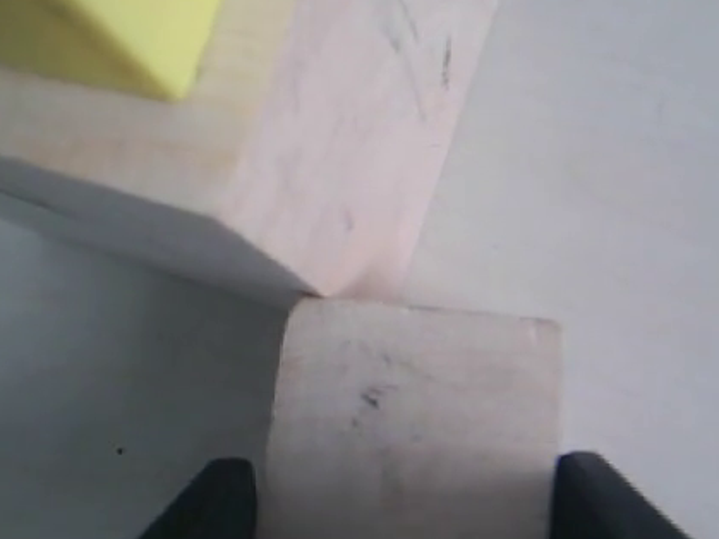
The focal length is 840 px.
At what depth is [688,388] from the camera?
0.143 meters

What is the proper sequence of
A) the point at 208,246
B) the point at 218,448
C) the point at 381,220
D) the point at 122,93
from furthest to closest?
the point at 218,448
the point at 381,220
the point at 208,246
the point at 122,93

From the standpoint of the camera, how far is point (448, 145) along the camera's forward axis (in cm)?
16.4

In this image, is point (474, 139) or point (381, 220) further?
point (474, 139)

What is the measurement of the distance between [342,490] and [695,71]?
10.2 cm

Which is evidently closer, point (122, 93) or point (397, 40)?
point (122, 93)

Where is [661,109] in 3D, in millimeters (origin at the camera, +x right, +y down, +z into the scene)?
(56, -30, 156)

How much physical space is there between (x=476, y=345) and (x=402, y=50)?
4.5cm

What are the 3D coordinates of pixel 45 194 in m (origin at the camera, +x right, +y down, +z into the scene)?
(-0.041, -0.010, 0.114)

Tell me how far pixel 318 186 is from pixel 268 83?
22 millimetres

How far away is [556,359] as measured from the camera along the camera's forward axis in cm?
11.2

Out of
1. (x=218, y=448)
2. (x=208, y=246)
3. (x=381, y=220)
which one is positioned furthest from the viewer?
(x=218, y=448)

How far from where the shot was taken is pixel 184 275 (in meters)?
0.166

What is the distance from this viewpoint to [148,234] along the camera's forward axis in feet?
0.393

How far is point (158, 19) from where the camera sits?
81mm

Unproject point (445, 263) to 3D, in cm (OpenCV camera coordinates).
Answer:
(1.6, -0.1, 15.9)

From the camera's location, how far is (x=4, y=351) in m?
0.179

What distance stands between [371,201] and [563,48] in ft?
0.193

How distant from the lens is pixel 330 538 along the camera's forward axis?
0.112 meters

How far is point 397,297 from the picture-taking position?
6.29 inches

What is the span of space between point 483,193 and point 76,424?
92 millimetres

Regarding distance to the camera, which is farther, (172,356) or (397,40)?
(172,356)
